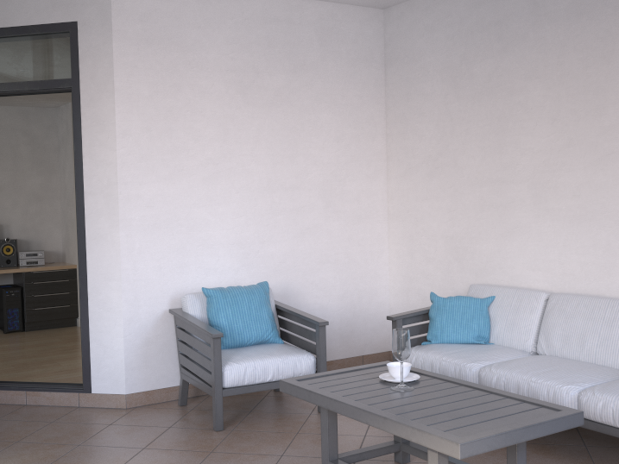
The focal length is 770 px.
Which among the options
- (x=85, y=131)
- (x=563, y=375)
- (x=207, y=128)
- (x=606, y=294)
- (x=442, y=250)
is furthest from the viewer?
(x=442, y=250)

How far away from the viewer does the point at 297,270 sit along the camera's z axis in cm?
584

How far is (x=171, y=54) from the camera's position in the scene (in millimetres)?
5226

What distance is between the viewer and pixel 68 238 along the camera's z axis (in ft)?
30.8

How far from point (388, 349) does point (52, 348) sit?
3635 mm

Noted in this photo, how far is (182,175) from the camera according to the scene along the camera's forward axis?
530cm

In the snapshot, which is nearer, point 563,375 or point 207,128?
point 563,375

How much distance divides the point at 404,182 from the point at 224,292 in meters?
1.87

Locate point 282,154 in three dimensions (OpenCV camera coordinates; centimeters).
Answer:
(-20, -58, 574)

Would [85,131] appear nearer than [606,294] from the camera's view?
No

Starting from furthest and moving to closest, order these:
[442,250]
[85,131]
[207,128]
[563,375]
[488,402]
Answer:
[442,250]
[207,128]
[85,131]
[563,375]
[488,402]

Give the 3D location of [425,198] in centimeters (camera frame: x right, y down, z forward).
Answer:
(89, -26, 594)

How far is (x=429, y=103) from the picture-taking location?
230 inches

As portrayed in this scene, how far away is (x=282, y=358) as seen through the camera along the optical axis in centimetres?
480

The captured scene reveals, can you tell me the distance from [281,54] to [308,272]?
166 cm

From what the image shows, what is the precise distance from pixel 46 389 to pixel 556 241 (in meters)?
3.55

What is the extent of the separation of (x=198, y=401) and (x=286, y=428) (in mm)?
903

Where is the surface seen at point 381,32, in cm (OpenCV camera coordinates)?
(58, -162, 624)

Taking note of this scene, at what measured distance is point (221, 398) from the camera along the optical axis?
180 inches

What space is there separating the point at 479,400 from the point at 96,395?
2.81 m

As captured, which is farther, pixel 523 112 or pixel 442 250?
pixel 442 250

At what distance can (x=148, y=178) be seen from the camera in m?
5.15

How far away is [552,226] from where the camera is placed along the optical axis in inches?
195
